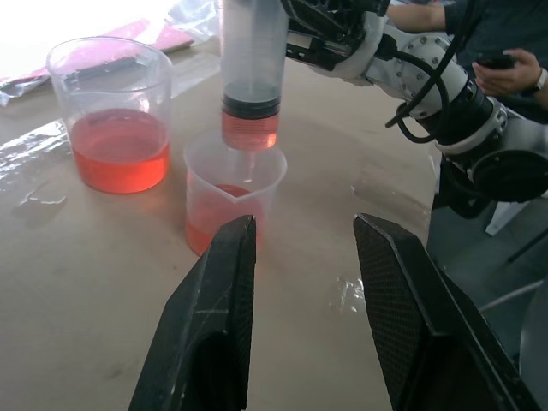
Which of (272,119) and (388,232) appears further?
(272,119)

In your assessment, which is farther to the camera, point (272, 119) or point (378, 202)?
point (378, 202)

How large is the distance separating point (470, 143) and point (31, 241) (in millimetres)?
366

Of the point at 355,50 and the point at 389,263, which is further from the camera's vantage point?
the point at 355,50

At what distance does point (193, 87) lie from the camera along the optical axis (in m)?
0.44

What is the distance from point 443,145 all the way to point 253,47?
0.23m

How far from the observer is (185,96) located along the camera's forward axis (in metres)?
0.42

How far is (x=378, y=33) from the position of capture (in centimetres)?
24.0

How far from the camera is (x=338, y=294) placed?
0.884 ft

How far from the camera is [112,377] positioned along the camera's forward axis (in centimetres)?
19.4

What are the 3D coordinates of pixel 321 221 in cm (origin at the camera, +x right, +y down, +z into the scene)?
(4.3, 1.3, 32.3)

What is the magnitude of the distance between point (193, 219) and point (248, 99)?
3.95 inches

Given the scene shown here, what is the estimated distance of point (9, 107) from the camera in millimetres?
331

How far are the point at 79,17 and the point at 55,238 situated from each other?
0.36 m

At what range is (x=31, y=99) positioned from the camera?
0.34m

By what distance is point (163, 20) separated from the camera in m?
0.51

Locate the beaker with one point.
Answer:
(111, 119)

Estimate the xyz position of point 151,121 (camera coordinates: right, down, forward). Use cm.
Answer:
(-10.2, -7.1, 27.8)
